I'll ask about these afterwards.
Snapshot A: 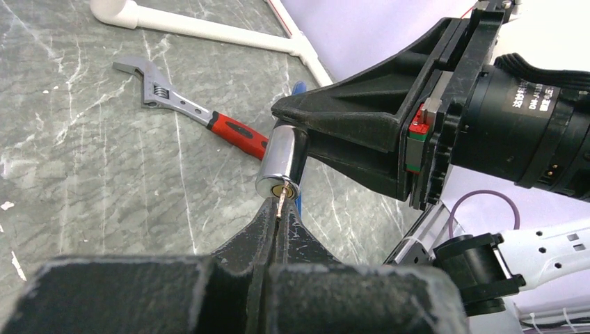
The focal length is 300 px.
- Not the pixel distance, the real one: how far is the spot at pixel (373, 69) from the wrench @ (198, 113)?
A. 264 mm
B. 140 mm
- A
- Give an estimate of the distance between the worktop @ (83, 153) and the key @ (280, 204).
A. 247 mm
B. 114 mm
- A
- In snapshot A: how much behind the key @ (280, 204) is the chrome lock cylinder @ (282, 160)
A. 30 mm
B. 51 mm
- A
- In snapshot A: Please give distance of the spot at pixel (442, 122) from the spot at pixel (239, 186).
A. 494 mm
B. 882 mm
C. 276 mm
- C
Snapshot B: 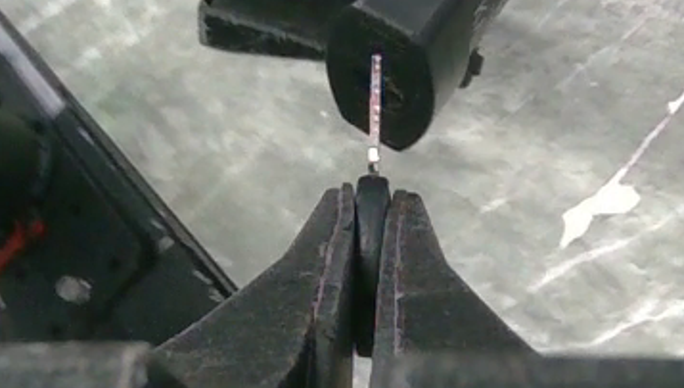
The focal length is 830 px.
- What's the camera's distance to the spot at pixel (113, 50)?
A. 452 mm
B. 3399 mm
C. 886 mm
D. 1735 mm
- A
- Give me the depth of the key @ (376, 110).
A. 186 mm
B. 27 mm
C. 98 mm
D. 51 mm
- A
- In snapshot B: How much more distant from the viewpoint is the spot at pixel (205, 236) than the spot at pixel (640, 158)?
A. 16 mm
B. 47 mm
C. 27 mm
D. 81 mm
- D
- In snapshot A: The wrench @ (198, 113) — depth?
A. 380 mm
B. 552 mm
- A
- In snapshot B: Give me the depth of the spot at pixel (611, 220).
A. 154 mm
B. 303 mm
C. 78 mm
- B
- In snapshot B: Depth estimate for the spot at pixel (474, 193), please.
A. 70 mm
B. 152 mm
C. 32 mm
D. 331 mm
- D
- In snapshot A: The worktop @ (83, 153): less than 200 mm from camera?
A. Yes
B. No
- B
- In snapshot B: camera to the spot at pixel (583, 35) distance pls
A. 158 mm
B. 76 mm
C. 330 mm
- C
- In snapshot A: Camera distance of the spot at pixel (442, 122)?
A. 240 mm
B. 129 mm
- B
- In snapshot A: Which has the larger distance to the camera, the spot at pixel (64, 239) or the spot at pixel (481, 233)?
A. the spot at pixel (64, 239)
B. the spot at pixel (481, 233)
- B
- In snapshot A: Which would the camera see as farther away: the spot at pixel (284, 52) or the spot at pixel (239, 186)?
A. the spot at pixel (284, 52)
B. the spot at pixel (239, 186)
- A
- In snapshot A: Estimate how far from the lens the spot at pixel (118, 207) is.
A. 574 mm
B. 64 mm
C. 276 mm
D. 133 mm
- C
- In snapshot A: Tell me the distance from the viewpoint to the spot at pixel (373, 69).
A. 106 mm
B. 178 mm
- B
